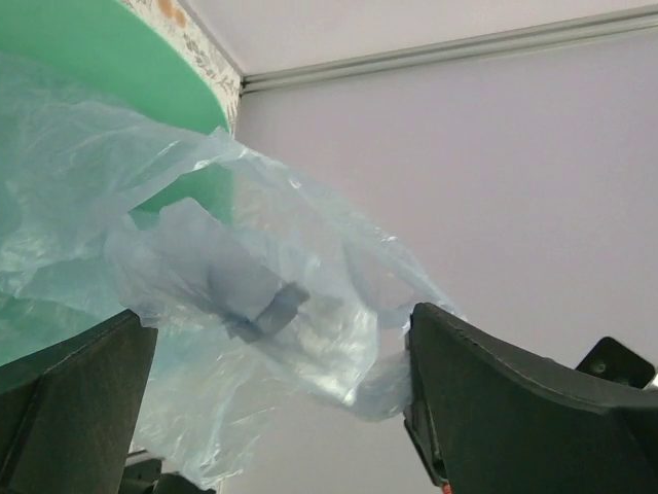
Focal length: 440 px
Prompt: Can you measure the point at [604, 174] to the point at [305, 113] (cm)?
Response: 55.6 cm

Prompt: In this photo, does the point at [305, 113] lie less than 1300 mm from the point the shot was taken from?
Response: yes

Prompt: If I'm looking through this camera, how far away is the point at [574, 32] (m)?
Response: 0.813 m

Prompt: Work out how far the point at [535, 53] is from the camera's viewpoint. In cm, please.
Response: 83.9 cm

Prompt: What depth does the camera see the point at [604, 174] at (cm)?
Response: 76.1 cm

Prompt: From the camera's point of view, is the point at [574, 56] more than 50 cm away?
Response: yes

